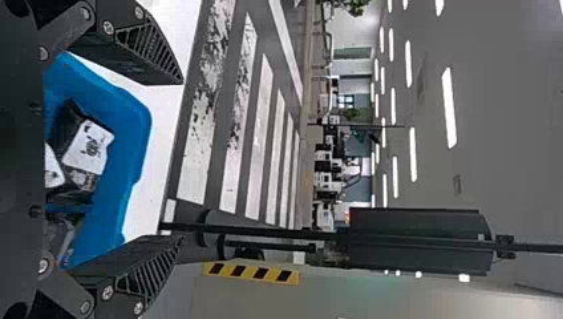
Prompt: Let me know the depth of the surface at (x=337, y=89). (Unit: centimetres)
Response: 1026.5

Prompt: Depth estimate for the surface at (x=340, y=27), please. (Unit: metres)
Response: 9.759

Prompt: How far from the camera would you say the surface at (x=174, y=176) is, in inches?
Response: 77.9

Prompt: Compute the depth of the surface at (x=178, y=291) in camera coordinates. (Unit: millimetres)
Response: 2019

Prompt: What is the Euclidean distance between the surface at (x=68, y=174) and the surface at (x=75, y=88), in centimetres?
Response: 11.7

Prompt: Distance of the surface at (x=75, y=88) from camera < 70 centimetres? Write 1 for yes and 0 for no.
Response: 1

